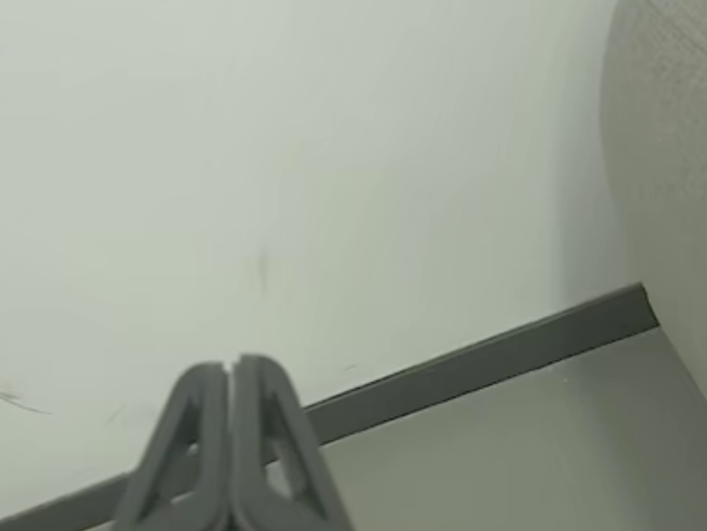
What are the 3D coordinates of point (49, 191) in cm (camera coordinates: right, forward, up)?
(-21.3, 61.4, 5.3)

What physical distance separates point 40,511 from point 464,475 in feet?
1.312

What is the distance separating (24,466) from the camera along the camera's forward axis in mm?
770

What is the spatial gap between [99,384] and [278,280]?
0.183 metres

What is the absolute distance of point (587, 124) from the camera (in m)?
0.628

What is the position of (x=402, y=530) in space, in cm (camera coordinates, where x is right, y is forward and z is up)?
(3.6, 67.2, -19.7)

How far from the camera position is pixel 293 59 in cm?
57.9

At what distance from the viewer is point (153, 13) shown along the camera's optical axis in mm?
554

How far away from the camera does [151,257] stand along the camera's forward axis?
654mm

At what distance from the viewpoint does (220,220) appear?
0.643 m

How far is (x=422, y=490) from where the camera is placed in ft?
2.283

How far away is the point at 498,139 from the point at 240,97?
0.171m

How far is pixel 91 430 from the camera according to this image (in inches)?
29.62

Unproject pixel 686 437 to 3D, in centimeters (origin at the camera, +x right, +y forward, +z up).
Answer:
(21.8, 64.3, -11.7)

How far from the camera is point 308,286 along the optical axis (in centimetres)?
68.3

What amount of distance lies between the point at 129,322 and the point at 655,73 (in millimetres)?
411

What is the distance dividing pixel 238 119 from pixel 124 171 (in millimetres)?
88

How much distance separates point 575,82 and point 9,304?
1.406 ft
